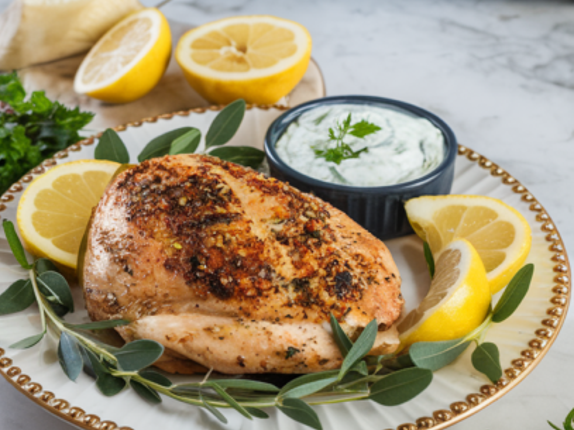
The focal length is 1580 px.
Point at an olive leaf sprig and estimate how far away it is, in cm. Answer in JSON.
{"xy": [216, 389], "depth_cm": 67.2}
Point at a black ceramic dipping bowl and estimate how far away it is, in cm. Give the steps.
Location: (367, 199)
Opposite edges: (264, 145), (449, 192)
Span in pixels = sqrt((449 - 264)**2 + (192 - 145)**2) = 191 px
Actual span ~ 9.5 cm
Depth = focal length * actual span / span in pixels = 1580 * 9.5 / 191 = 78.6 cm
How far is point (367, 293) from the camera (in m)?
0.708
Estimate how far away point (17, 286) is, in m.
0.729
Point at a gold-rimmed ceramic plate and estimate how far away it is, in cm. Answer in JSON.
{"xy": [277, 429], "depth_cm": 66.9}
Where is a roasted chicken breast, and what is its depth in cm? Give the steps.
Location: (233, 268)
Opposite edges: (89, 234), (399, 308)
Span in pixels = sqrt((399 - 89)**2 + (308 - 234)**2) = 319 px
Actual span ~ 14.3 cm
Depth = focal length * actual span / span in pixels = 1580 * 14.3 / 319 = 70.8 cm
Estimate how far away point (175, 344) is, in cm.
69.1
